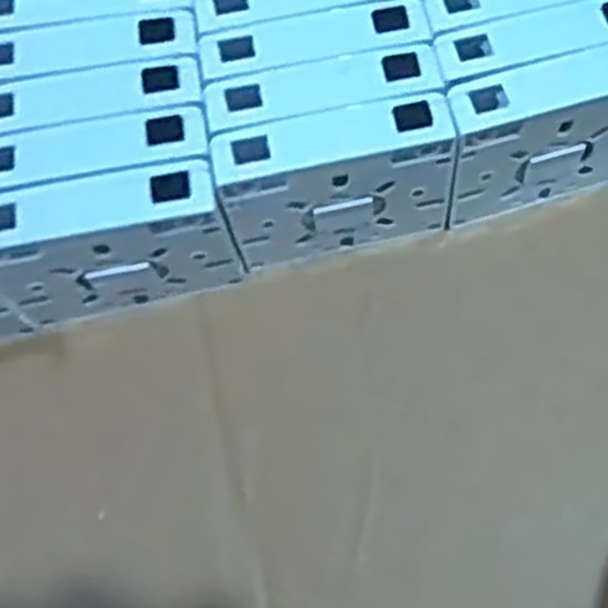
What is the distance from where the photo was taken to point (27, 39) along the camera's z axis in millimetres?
338

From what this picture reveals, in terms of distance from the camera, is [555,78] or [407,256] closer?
[555,78]

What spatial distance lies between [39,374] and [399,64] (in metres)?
0.194

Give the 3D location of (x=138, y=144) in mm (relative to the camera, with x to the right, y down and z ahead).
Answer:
(-57, -56, 318)

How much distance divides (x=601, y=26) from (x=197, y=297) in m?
0.196

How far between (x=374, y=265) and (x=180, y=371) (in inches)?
3.56

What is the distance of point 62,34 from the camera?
33.6cm

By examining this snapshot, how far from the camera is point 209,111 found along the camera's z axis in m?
0.322

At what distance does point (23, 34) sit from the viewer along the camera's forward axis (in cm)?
33.8

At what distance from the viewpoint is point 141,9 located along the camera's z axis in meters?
0.336

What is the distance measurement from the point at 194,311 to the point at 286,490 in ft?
0.268

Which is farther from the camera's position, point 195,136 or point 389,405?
point 389,405

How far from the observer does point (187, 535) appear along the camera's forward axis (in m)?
0.368

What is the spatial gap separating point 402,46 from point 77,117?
0.119m

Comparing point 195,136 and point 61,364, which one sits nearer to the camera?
point 195,136

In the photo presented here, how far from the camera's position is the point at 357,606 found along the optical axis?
353mm

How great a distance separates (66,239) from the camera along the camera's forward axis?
1.036ft

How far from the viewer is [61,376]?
0.387 meters

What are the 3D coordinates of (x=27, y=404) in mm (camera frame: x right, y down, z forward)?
(-110, 39, 389)

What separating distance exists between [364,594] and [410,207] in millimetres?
147

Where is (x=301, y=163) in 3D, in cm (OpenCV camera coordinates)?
(-0.1, -5.0, 31.7)
